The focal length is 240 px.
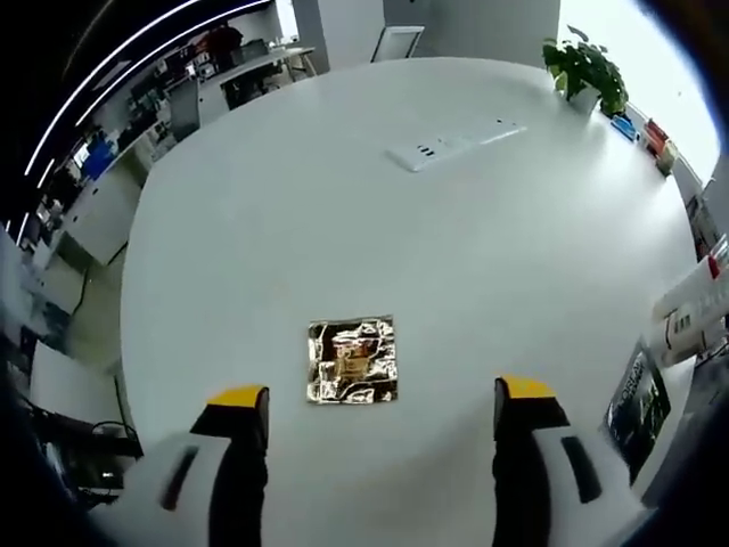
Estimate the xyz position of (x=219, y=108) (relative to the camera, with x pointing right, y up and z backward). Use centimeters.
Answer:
(-111.6, 122.1, -120.6)

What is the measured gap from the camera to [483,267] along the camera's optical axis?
0.19 metres

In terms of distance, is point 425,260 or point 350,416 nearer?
point 350,416

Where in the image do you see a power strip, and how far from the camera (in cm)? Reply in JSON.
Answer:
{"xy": [456, 144], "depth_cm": 28.4}

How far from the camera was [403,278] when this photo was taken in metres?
0.19

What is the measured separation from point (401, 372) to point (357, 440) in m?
0.06

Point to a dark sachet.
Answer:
[638,405]

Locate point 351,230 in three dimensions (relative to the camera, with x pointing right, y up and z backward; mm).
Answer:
(-17, 40, -223)

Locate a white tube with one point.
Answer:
(694, 310)

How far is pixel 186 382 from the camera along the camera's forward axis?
0.16 m

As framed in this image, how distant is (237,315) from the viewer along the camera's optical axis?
0.19m

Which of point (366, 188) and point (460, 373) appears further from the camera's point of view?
point (366, 188)

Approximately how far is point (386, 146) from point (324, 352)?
0.864 ft

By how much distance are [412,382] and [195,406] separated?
7.57 inches

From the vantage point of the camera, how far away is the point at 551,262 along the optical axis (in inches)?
7.32

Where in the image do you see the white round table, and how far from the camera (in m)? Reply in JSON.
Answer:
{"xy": [377, 228], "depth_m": 0.221}

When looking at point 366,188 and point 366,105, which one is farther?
point 366,105

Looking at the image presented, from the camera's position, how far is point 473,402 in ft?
0.46

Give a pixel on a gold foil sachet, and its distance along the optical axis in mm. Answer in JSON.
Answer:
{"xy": [353, 361], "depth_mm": 165}

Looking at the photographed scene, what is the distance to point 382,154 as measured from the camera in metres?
0.28

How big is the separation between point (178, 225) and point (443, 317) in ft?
1.20

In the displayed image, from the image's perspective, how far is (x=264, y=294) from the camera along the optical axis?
0.20 metres

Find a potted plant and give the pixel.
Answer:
(582, 71)
